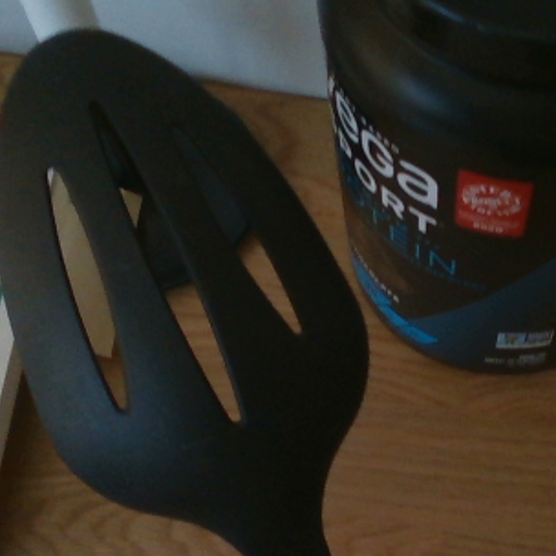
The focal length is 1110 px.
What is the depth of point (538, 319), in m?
0.388
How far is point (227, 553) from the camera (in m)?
0.434
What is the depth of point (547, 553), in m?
0.432
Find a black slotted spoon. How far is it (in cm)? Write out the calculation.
Pixel: (101, 114)
Opposite edges: (64, 459), (360, 311)
Span in pixels = √((360 - 64)² + (459 - 311)²) = 331 px
Physical span ≈ 6.4 cm
Depth = focal length × physical span / span in pixels = 1110 × 6.4 / 331 = 21.5 cm
